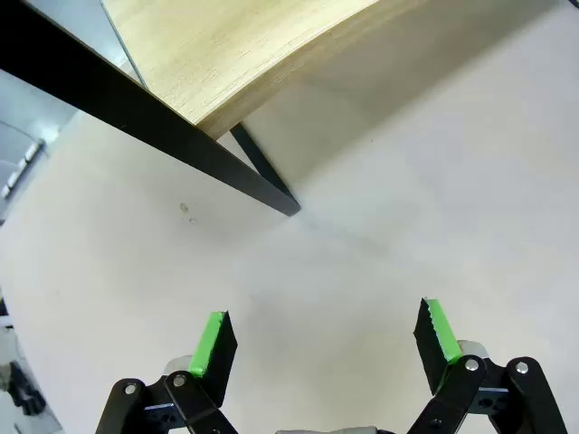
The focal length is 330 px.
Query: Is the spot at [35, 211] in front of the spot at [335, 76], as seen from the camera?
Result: no
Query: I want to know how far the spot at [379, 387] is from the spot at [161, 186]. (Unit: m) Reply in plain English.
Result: Approximately 0.241 metres.
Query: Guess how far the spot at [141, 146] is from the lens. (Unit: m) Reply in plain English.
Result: The depth is 0.277 metres.
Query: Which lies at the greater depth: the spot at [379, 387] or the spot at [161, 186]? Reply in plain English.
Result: Farther: the spot at [161, 186]
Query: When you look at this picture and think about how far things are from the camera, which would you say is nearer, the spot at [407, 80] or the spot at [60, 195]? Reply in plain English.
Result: It's the spot at [407, 80].
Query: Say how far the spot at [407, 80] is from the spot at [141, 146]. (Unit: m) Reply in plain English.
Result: 0.239 metres or so.
